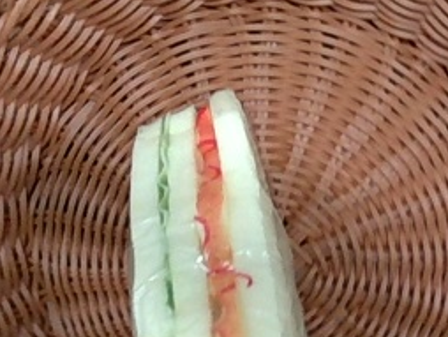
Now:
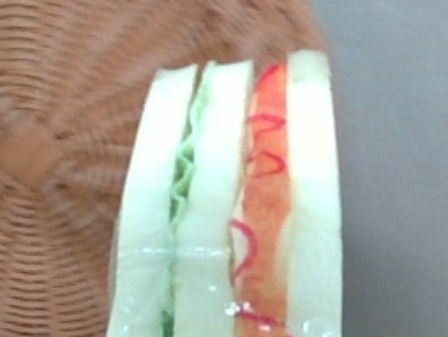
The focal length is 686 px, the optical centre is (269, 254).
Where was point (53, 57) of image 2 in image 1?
[291, 151]
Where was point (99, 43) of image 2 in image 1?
[344, 135]
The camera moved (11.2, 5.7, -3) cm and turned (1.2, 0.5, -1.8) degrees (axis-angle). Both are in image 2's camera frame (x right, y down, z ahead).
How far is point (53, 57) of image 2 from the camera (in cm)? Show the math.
In image 1: (291, 151)
Lens distortion: small
With the camera's turn undone = (291, 151) rotated by (-1.2, -0.5, 1.8) degrees = (288, 166)
Disparity in x = 288 - 53 = 235 px
Pixels from centre = 288 - 269 = 19 px
Depth = (focal length · move right - pixels from centre · move ahead) / disparity = (686 · 11.2 - 19 · (-3)) / 235 = (7683.2 - (-57)) / 235 = 7740.2 / 235 = 32.9 cm
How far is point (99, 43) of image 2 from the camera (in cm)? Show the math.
In image 1: (344, 135)
Lens distortion: small
With the camera's turn undone = (344, 135) rotated by (-1.2, -0.5, 1.8) degrees = (341, 152)
Disparity in x = 341 - 99 = 242 px
Pixels from centre = 341 - 269 = 72 px
Depth = (focal length · move right - pixels from centre · move ahead) / disparity = (686 · 11.2 - 72 · (-3)) / 242 = (7683.2 - (-216)) / 242 = 7899.2 / 242 = 32.6 cm
